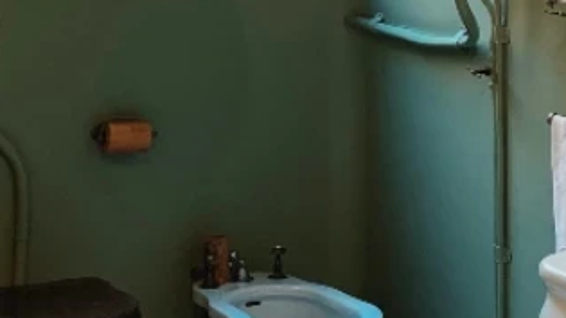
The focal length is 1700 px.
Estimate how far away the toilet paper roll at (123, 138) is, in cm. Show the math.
Opposite edges: (91, 136), (155, 136)
Real span ≈ 16.0 cm
Apparent span = 155 − 91 = 64 px
Depth = focal length × real span / apparent span = 1700 × 16.0 / 64 = 425.0 cm
